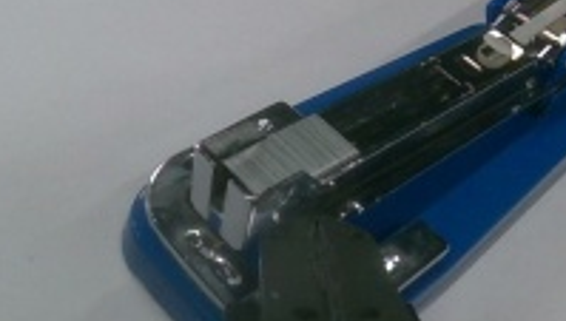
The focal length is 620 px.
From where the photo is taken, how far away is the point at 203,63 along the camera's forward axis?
0.590 ft

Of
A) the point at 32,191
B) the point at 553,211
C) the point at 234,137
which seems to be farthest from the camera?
the point at 553,211

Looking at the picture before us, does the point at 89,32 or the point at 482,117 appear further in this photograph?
the point at 89,32

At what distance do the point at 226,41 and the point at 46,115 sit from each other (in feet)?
0.192

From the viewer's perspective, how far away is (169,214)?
12.1 centimetres

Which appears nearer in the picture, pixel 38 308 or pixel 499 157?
pixel 38 308

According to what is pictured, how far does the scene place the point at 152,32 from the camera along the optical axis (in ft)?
0.611

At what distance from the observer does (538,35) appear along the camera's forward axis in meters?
0.158

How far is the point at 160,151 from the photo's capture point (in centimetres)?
15.5

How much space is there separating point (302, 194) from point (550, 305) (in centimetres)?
7.4

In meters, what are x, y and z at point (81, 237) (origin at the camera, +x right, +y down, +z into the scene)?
(-0.045, 0.017, 0.134)

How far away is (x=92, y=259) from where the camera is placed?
13.1 centimetres

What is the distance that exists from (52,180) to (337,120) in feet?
0.226

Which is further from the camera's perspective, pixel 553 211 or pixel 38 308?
pixel 553 211

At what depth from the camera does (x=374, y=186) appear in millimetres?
124

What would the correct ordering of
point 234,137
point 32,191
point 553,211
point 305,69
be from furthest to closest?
point 305,69 → point 553,211 → point 32,191 → point 234,137

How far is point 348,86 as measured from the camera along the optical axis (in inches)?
6.43

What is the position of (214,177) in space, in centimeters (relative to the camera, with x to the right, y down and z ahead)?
(-1.2, 0.3, 10.4)

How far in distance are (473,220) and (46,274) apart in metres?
0.095

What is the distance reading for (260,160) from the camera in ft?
0.352

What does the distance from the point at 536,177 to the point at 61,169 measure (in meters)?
0.116

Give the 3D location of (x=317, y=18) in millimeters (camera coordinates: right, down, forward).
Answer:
(10, -44, 203)

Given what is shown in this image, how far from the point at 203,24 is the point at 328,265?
0.405 ft
